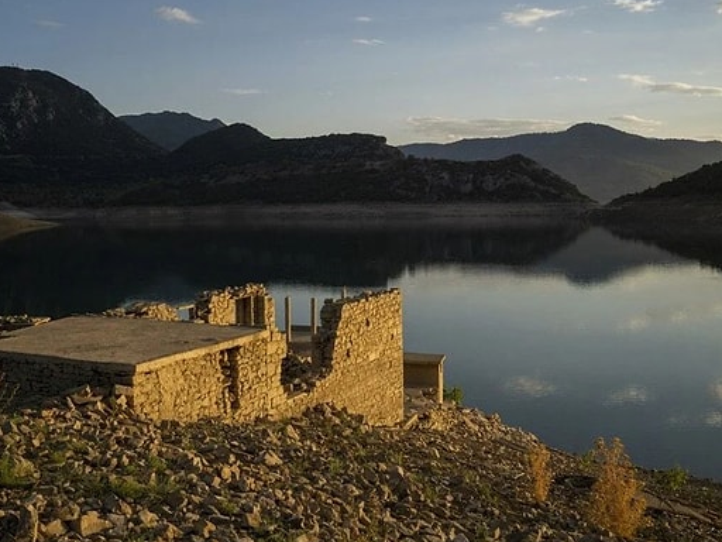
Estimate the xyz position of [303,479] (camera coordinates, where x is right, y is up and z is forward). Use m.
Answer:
(-0.48, -1.76, 7.34)

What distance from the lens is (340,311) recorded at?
12183mm

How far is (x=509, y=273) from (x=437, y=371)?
35.5 m

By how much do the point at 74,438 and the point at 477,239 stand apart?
73.1 m

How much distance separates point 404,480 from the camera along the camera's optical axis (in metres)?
8.09

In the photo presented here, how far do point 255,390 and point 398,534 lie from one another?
12.3ft

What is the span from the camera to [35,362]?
29.0 ft

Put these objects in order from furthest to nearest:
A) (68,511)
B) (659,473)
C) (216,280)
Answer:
(216,280), (659,473), (68,511)

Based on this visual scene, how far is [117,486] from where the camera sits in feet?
19.5

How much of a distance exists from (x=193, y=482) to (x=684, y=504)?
7.83 meters

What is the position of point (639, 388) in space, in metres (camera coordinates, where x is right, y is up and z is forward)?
(7.68, -3.25, 24.07)

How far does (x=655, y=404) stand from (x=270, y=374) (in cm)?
1508

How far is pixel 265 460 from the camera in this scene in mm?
7445

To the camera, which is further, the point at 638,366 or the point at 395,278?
the point at 395,278

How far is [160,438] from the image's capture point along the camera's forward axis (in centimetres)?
747

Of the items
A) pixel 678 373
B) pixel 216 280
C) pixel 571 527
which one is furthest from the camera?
pixel 216 280

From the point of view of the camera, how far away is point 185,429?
26.6 ft

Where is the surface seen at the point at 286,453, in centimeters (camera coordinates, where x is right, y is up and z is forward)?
(-69, -171, 810)

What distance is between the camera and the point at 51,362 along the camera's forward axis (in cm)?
875

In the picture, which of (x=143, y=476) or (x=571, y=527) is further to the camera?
(x=571, y=527)

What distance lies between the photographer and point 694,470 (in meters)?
17.3

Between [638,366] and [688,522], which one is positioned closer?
[688,522]

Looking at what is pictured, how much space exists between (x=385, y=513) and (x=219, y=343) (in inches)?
123
